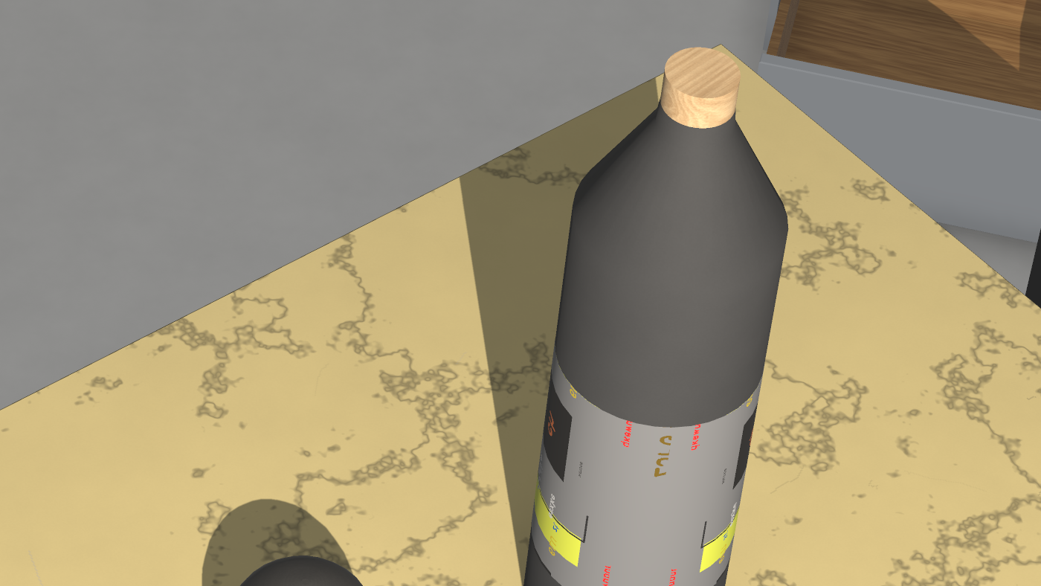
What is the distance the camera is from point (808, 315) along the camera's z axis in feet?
6.81

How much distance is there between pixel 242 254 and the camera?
11.148ft

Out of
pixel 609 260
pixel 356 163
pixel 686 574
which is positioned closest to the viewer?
pixel 609 260

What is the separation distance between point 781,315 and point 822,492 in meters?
0.11

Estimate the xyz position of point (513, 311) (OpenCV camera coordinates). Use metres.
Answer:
(-0.003, 0.009, 2.060)

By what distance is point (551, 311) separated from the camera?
6.763 feet

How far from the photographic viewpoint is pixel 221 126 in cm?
350.0

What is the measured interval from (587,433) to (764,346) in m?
0.08

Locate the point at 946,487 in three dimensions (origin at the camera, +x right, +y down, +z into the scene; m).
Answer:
(0.195, 0.089, 2.002)

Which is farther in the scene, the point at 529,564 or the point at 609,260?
the point at 529,564

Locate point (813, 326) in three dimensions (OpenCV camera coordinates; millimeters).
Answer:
(139, 16, 2070)

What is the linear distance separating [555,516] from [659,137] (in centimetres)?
21.0

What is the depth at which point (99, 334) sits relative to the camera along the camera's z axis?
10.904 ft

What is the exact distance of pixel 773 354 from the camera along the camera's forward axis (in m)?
2.05

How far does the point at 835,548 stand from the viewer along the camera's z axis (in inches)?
77.54

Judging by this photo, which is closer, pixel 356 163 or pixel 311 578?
pixel 311 578

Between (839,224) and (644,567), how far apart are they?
31.8 cm

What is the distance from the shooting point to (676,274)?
174.2 centimetres

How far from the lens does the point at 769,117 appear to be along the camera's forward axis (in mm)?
2172

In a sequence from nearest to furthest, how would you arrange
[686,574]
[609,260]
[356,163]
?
[609,260], [686,574], [356,163]

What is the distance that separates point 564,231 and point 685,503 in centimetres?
29.5

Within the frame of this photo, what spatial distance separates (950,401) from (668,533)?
245 millimetres
